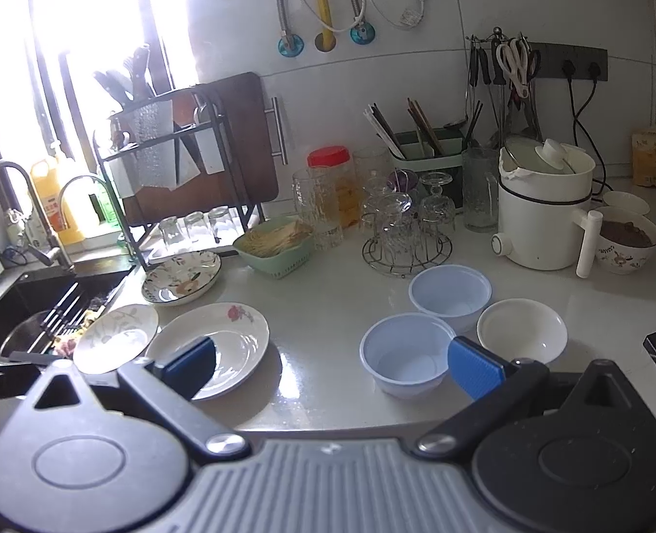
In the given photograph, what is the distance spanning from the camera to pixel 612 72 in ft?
2.002

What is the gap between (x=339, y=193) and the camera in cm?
74.9

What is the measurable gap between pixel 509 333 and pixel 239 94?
0.695m

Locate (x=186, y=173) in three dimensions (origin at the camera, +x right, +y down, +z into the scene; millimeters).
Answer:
(-299, -193, 699)

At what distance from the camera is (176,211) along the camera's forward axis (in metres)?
0.801

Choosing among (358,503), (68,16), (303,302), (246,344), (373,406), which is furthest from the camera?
(68,16)

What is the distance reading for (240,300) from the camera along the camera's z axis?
63.5cm

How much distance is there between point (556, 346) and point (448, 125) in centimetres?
54.0

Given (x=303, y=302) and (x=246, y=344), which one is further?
(x=303, y=302)

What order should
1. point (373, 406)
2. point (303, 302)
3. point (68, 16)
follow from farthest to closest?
point (68, 16)
point (303, 302)
point (373, 406)

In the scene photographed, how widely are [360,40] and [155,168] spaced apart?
51.1cm

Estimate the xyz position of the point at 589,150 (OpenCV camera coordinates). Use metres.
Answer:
(0.695, -0.301, 0.737)

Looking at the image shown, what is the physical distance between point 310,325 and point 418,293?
0.559ft

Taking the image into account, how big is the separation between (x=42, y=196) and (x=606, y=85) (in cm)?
165.9

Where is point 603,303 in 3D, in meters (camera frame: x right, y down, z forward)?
(0.430, 0.063, 0.440)

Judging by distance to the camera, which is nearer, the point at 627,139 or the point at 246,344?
the point at 246,344

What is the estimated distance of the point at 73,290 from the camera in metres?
0.843

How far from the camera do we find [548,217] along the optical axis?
0.479 m

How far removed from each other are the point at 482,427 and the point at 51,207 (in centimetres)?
123.5

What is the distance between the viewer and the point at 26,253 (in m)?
1.031

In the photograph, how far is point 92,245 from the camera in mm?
992

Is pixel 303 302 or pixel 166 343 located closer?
pixel 166 343

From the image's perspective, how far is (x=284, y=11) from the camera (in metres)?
0.613
